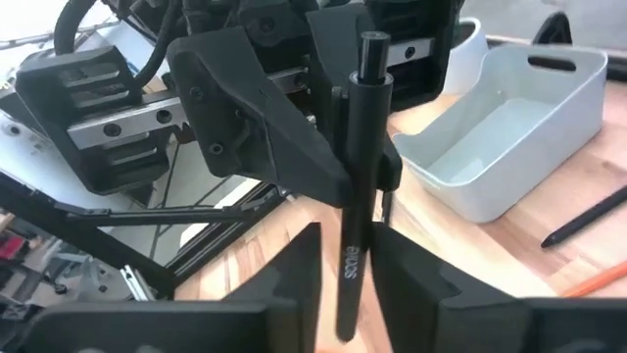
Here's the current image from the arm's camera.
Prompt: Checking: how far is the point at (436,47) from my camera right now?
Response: 16.1 centimeters

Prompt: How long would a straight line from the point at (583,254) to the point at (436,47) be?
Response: 24.4 centimeters

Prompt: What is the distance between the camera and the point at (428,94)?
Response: 17.5 centimeters

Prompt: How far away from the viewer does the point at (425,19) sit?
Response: 15.4 centimeters

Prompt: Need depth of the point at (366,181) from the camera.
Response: 8.7 centimeters

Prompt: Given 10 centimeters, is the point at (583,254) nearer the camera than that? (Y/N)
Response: N

